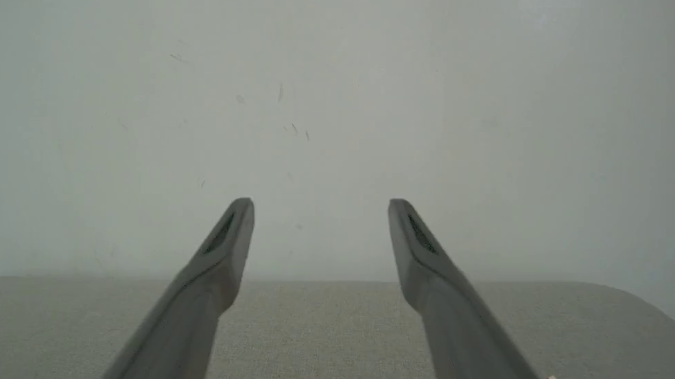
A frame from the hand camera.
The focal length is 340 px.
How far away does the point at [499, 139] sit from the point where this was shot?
About 486mm.

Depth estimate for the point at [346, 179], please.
About 525mm.

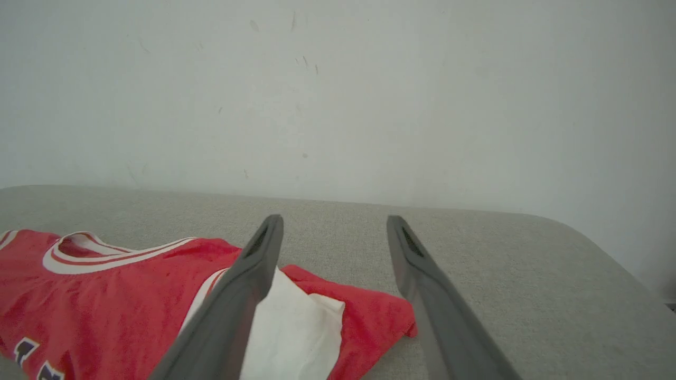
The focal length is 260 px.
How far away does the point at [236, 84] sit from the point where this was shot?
About 453mm.

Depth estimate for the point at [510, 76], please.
About 406mm.

